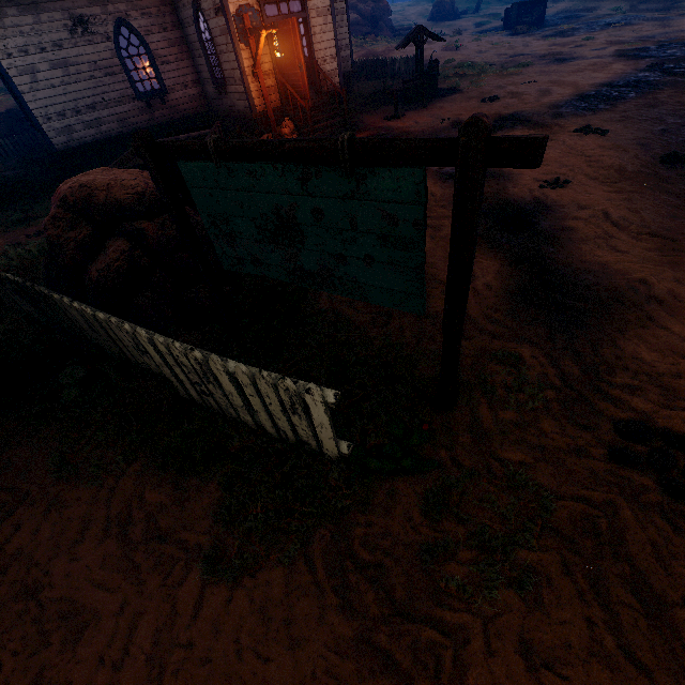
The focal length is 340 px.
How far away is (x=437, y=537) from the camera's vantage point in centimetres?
249

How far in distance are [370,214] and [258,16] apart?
12.7m

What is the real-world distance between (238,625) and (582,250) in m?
5.75

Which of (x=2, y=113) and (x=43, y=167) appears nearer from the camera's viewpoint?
(x=43, y=167)

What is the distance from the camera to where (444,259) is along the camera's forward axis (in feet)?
16.8

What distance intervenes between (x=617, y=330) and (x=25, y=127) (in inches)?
1221

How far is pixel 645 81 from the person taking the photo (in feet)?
36.4

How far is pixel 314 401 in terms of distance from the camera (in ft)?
8.20

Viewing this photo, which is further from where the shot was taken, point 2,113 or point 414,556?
point 2,113

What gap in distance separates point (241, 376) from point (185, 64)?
52.8 ft

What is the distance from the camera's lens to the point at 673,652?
76.3 inches

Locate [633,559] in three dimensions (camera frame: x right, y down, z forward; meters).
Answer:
(1.91, 1.43, 2.25)

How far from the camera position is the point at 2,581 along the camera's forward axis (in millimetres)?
2750

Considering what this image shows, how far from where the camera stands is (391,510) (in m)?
2.69

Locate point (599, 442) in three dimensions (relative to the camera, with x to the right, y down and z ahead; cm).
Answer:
(213, 83, 284)

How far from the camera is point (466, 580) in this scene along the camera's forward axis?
2189 millimetres

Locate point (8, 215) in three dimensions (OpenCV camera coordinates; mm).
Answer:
(-9872, -3744, 10109)

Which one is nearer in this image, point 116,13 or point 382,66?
point 116,13

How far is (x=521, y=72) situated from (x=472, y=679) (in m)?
21.0

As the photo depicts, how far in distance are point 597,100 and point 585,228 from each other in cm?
859

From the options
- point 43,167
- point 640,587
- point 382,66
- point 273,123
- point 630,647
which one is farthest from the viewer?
point 382,66

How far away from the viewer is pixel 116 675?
7.28ft

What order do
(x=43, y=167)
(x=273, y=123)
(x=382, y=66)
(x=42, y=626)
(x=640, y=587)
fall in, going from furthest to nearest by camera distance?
(x=382, y=66), (x=43, y=167), (x=273, y=123), (x=42, y=626), (x=640, y=587)
